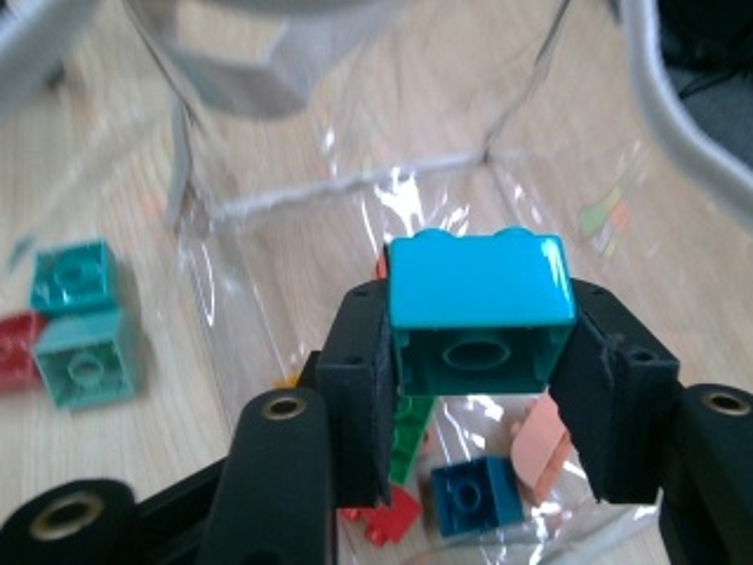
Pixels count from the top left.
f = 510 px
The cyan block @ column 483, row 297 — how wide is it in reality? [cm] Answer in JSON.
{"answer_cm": 2.7}
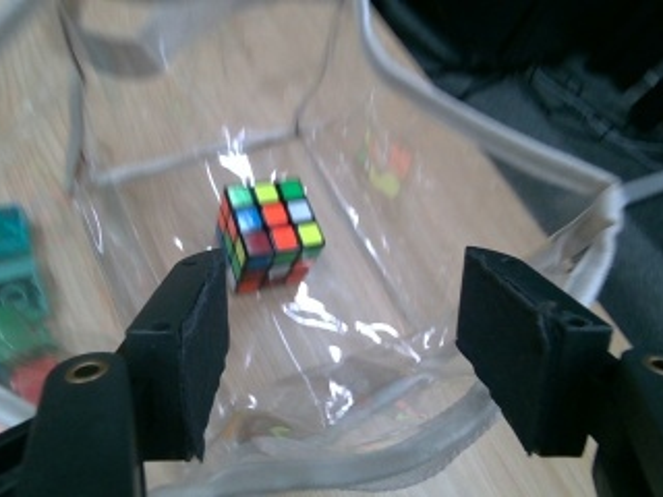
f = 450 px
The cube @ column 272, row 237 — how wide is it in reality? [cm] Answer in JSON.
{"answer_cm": 7.4}
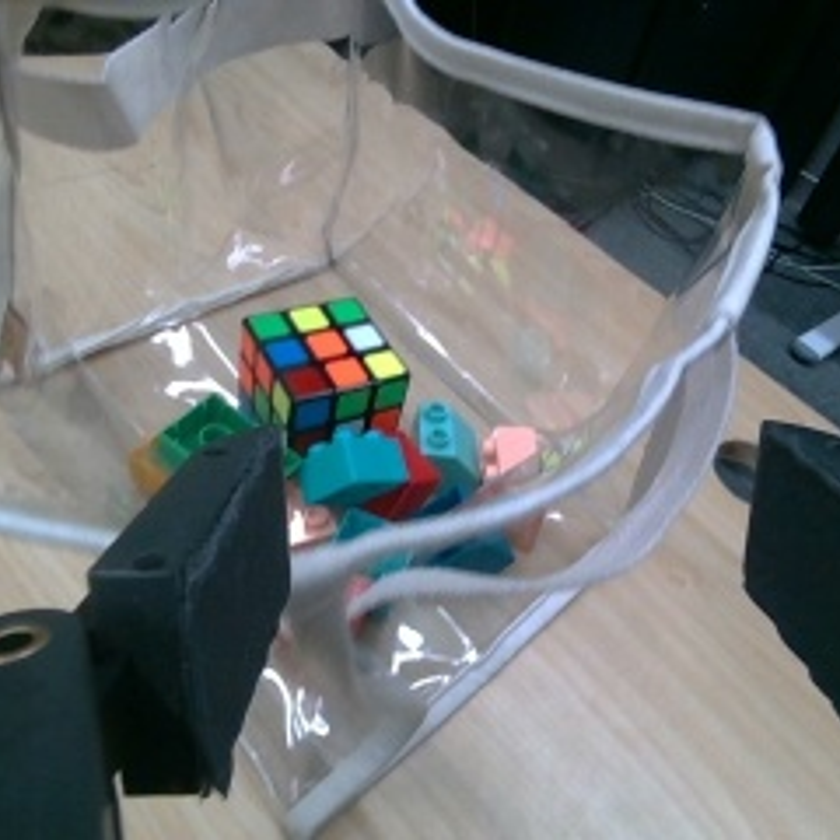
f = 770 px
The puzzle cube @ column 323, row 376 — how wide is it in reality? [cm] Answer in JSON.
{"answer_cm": 7.0}
